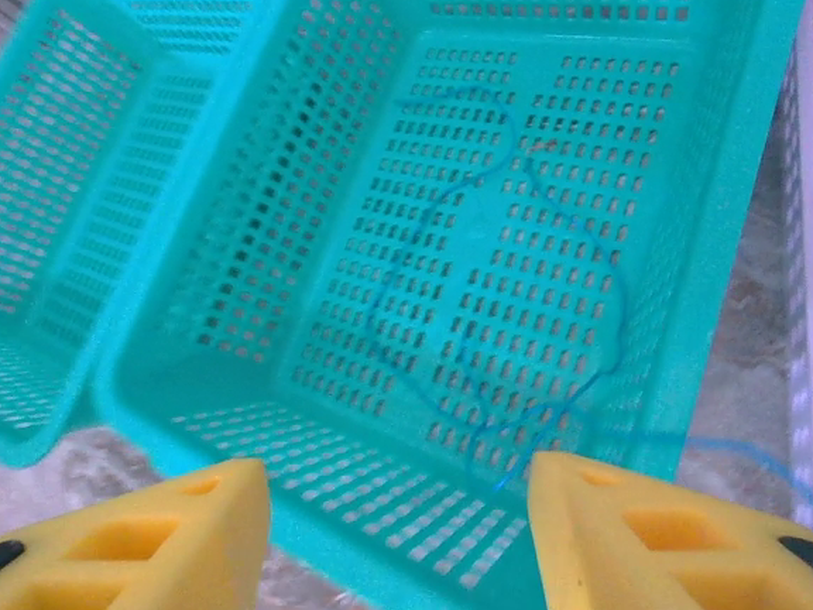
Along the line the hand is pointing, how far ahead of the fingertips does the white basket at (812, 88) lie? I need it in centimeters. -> approximately 15.3 centimeters
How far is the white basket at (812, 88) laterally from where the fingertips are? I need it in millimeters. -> 163 millimeters to the right
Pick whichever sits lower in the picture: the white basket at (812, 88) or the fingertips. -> the fingertips
